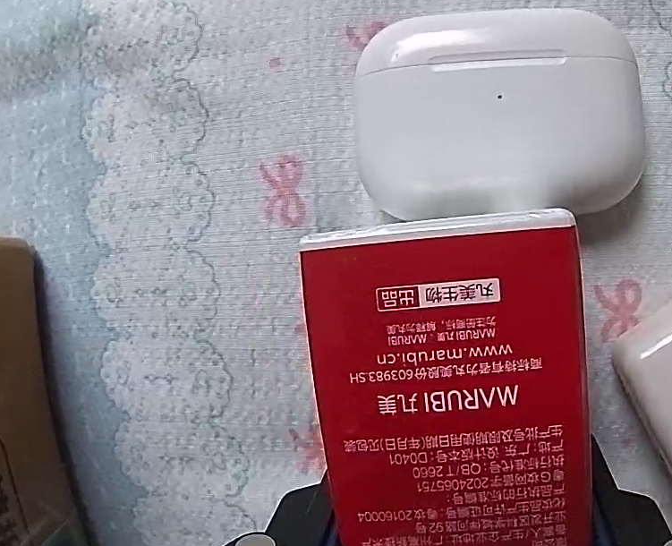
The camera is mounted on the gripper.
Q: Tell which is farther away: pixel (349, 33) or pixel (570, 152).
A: pixel (349, 33)
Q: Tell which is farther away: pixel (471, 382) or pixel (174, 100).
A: pixel (174, 100)
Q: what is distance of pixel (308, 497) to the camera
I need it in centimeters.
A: 9
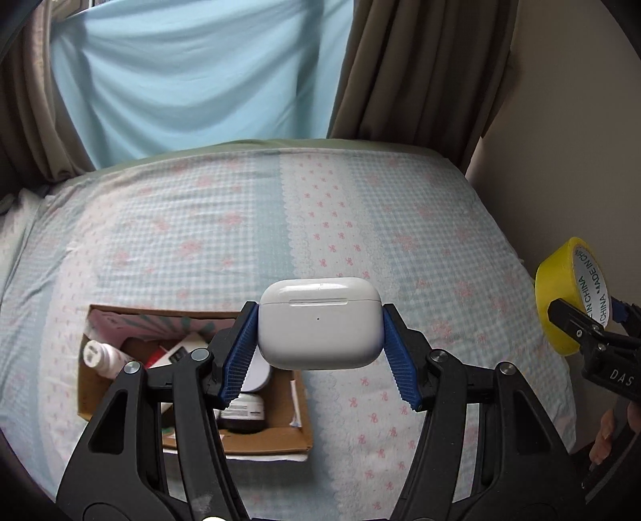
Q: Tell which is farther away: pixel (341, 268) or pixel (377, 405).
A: pixel (341, 268)
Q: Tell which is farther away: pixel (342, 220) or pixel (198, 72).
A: pixel (198, 72)
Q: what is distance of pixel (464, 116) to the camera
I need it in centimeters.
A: 69
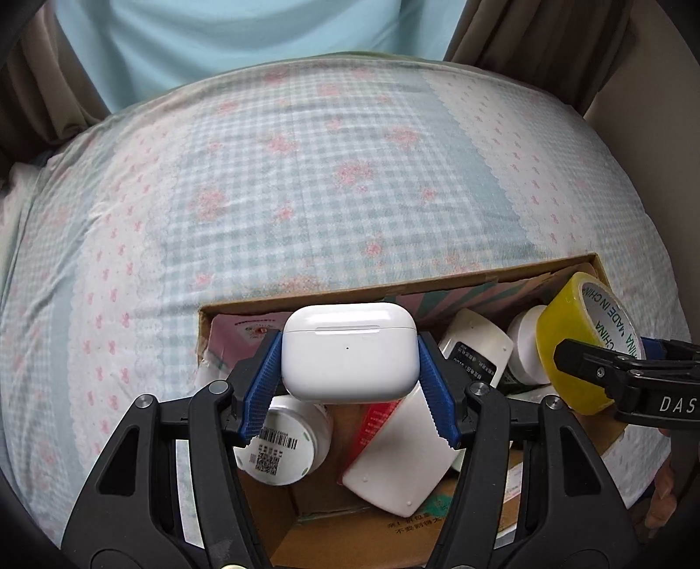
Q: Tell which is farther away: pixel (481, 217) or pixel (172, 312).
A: pixel (481, 217)
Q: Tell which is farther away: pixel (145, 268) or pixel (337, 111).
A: pixel (337, 111)
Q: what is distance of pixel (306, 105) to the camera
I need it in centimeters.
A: 36
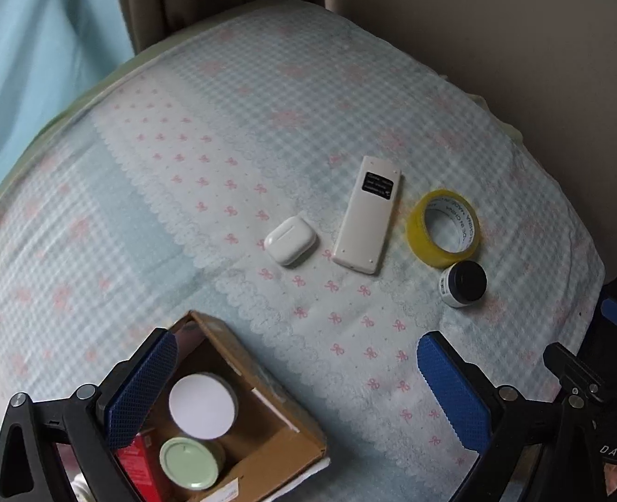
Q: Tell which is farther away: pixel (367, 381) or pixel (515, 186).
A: pixel (515, 186)
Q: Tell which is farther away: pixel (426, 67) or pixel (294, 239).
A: pixel (426, 67)
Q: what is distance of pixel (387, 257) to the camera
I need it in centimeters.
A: 35
